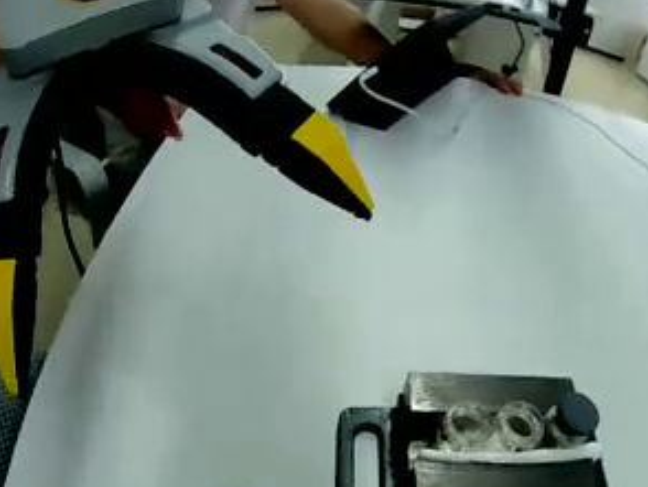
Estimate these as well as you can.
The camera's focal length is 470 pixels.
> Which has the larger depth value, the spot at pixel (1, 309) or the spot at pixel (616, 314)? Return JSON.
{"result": "spot at pixel (616, 314)"}
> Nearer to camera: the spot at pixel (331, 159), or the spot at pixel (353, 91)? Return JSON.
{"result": "spot at pixel (331, 159)"}
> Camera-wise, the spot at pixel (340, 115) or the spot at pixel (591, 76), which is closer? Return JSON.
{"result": "spot at pixel (340, 115)"}
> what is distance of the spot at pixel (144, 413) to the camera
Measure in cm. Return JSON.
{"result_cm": 22.3}
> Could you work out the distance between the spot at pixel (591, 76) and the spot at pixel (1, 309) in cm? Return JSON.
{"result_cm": 404.9}
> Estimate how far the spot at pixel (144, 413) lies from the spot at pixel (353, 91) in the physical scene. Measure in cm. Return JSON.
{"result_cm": 34.5}
